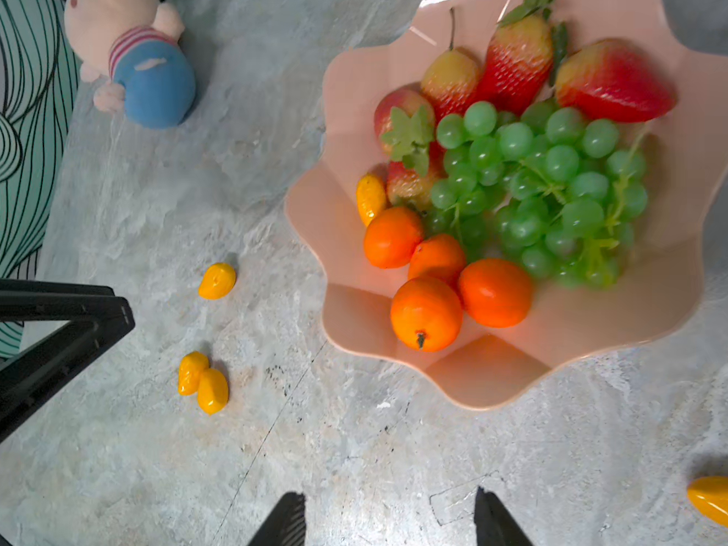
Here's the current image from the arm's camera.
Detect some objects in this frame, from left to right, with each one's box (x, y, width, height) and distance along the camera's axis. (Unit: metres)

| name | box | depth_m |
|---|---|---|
| yellow mango | [178, 351, 31, 44] | 0.350 |
| yellow mango | [197, 368, 32, 47] | 0.337 |
| yellow mango | [198, 263, 39, 37] | 0.352 |
| orange fruit | [363, 206, 61, 63] | 0.236 |
| red strawberry | [374, 87, 58, 69] | 0.235 |
| red strawberry | [386, 142, 59, 70] | 0.255 |
| orange fruit | [390, 276, 73, 76] | 0.203 |
| orange fruit | [408, 233, 58, 55] | 0.224 |
| red strawberry | [421, 8, 60, 113] | 0.240 |
| green grape bunch | [424, 99, 225, 190] | 0.212 |
| orange fruit | [458, 258, 75, 70] | 0.201 |
| red strawberry | [555, 39, 122, 84] | 0.184 |

